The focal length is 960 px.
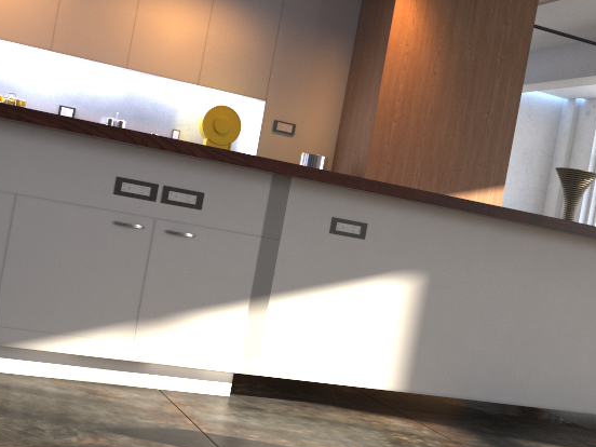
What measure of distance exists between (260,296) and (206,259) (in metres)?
0.27

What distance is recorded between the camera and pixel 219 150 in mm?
3589

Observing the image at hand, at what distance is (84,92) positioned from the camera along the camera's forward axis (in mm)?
6353

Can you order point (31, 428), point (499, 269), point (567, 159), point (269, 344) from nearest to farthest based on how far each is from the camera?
point (31, 428) < point (269, 344) < point (499, 269) < point (567, 159)

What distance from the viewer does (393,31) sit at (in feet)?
20.6

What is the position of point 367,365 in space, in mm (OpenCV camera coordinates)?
(293, 596, 4004)

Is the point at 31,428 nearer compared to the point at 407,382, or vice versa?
the point at 31,428

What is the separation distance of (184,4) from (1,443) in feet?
14.0

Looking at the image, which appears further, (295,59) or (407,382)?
(295,59)

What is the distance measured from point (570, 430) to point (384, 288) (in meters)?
1.29

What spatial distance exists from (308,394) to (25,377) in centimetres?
128

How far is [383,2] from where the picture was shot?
644 cm

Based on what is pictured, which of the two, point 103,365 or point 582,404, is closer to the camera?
point 103,365

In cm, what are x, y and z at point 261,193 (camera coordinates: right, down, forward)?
(-14, -12, 379)

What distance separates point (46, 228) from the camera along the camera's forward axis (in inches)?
138

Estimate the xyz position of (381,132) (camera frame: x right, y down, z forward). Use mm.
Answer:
(549, -599, 6288)

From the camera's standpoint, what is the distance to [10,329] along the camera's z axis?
3469 millimetres

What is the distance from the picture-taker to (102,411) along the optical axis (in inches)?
125

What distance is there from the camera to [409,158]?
6.37 meters

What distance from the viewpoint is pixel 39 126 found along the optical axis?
344 cm

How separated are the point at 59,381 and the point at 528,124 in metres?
15.2

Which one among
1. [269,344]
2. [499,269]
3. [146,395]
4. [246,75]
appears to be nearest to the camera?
[146,395]

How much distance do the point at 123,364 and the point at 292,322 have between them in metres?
0.69
